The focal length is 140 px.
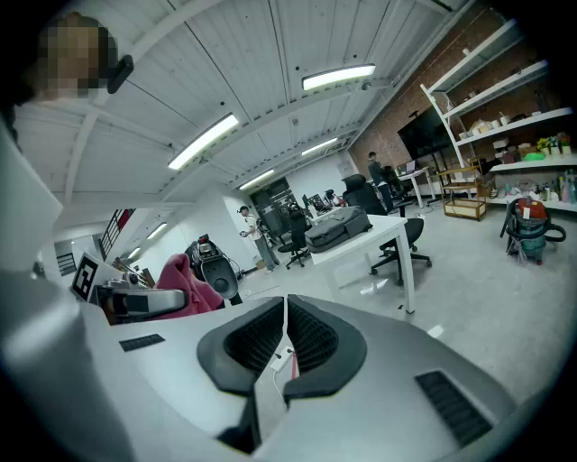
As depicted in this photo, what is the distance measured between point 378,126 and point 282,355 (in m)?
5.285

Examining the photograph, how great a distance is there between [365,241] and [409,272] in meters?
0.451

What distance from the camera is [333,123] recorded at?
334.2 centimetres

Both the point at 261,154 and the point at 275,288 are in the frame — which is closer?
the point at 275,288

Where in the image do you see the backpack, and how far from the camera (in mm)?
(335, 226), 814 mm

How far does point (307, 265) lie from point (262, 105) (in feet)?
10.005

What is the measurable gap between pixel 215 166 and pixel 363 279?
375.2cm

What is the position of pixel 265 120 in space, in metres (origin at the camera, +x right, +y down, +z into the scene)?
(-0.366, -1.974, 2.104)

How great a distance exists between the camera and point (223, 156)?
2.777 metres

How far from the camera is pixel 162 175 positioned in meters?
2.100

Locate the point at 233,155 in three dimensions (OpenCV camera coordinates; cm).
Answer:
(-125.7, -177.5, 298.9)

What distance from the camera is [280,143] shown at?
3.438m

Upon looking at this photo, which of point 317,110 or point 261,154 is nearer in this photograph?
point 317,110

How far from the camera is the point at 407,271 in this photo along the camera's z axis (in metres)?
0.701

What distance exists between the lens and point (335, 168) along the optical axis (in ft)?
15.294

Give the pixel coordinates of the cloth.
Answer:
[185,281]

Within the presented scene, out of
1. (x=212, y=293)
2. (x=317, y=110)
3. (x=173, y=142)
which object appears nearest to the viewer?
(x=212, y=293)

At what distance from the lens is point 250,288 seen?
281.8 centimetres

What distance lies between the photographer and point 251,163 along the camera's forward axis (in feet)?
12.795
